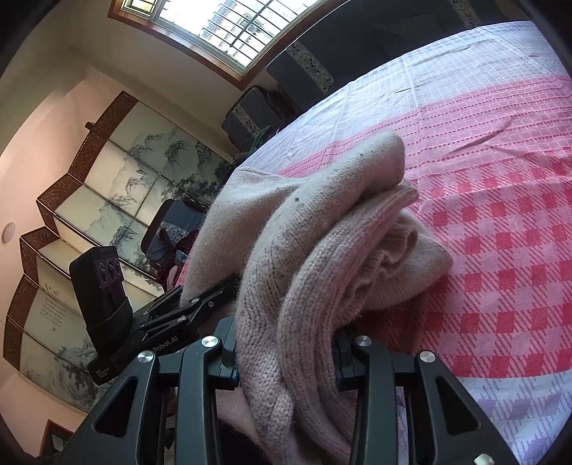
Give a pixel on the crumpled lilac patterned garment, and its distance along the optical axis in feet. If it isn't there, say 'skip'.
skip
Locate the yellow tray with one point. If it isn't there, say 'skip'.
skip
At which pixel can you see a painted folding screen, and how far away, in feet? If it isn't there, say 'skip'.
118,186, 5.2 ft
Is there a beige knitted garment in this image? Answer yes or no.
yes
